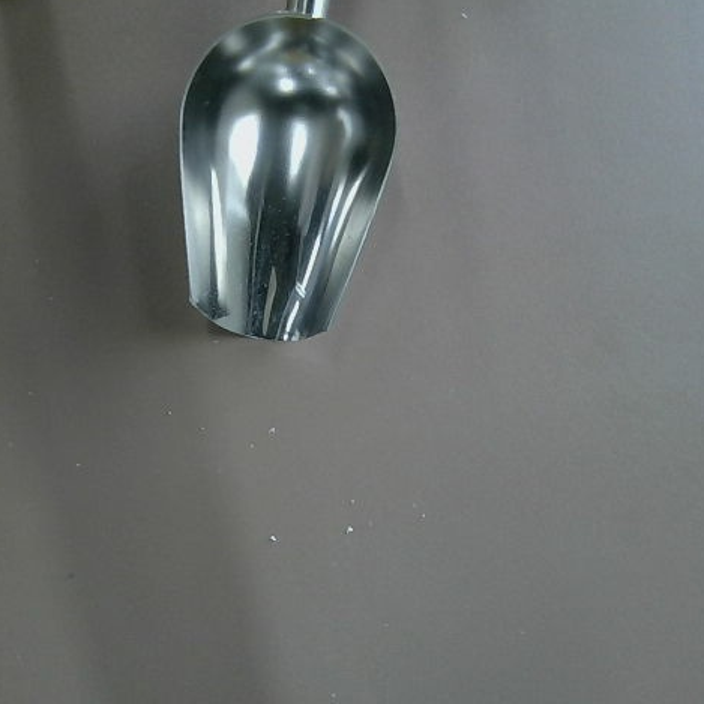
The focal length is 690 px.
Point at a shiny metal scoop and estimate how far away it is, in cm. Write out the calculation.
Position in the image: (290, 107)
Endpoints: (182, 162), (389, 162)
Span in pixels = 389 - 182 = 207 px
True span: about 9.5 cm
Distance = focal length * true span / span in pixels = 690 * 9.5 / 207 = 31.7 cm
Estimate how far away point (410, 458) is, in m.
0.35
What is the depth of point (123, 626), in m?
0.36
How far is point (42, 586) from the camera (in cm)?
35.9
